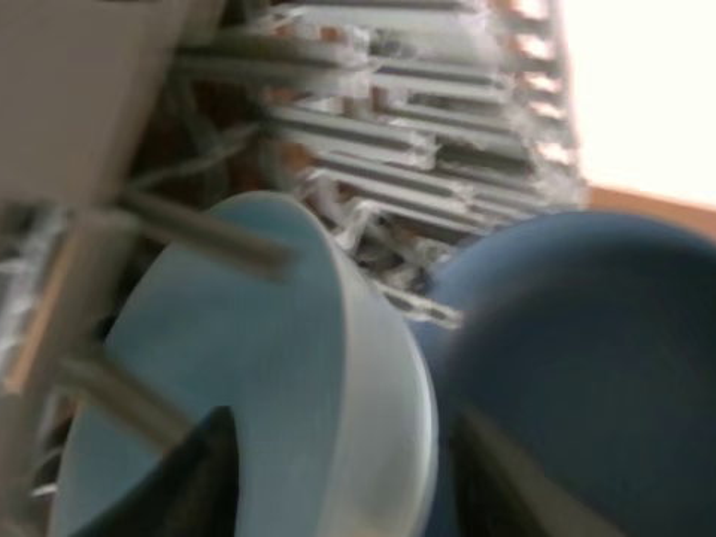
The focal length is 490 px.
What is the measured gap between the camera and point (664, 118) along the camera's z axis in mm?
530

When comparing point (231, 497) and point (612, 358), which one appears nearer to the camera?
point (231, 497)

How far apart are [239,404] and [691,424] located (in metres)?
0.218

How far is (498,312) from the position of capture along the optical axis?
27.2 cm

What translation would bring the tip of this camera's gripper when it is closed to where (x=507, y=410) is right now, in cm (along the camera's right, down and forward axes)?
(8.4, 4.3, 17.0)

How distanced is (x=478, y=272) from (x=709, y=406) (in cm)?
11.8

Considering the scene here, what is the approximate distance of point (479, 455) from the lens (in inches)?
3.02

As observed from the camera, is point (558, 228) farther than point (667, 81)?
No

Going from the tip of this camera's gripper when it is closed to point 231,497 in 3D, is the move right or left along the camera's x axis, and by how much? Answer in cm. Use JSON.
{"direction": "left", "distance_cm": 2.1}

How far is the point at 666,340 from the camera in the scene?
228mm

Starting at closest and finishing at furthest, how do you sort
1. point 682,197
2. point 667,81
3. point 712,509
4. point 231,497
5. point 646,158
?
point 231,497
point 712,509
point 667,81
point 646,158
point 682,197

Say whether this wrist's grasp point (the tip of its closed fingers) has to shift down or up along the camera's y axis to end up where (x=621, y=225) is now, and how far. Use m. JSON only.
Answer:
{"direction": "up", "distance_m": 0.054}

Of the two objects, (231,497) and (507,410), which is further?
(507,410)

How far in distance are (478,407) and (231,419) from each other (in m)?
0.210

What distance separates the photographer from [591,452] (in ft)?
0.789

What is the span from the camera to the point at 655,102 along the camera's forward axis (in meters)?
0.511

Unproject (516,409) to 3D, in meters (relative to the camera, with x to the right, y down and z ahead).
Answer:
(0.086, 0.076, 0.263)

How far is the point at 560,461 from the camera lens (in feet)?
0.807

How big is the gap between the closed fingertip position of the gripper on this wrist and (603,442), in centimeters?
19.6

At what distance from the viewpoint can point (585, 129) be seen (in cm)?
60.4

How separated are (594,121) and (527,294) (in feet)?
1.363

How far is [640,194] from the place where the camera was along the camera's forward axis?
709mm

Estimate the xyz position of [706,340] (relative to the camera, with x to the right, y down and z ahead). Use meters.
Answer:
(0.154, 0.032, 0.215)

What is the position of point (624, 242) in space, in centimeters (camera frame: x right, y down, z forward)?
(12.4, -1.2, 22.6)

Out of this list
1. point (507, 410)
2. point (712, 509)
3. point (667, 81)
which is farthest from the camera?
point (667, 81)

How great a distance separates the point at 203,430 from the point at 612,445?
225 mm

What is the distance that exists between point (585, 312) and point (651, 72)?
0.349 m
